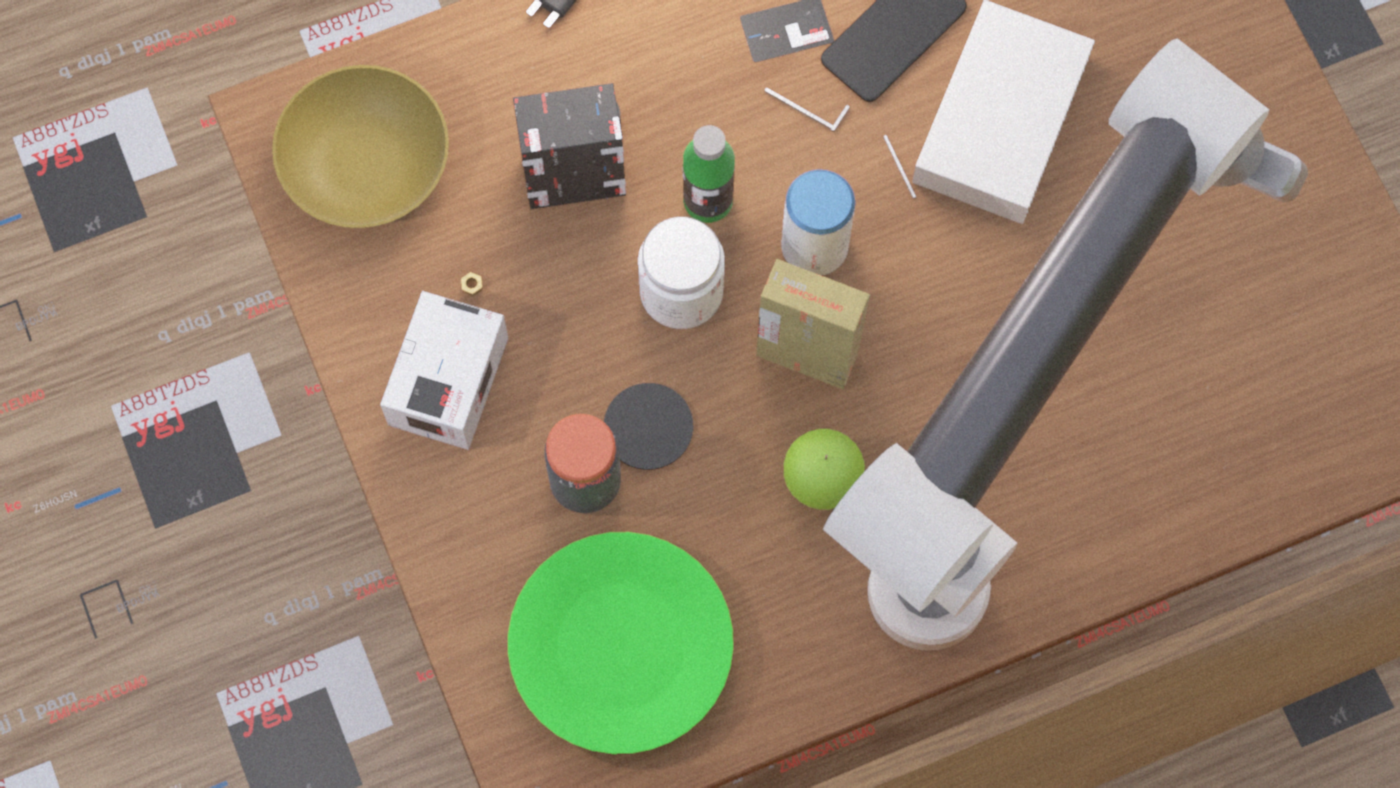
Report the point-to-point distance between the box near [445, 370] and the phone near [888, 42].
About 0.57 m
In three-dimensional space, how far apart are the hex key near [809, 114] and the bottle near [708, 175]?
About 0.19 m
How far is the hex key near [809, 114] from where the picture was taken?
About 2.55 m
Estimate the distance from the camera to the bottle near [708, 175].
About 2.41 m
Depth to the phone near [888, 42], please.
About 2.57 m
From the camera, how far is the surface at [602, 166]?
About 2.45 m
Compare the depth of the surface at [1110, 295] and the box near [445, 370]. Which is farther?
The box near [445, 370]
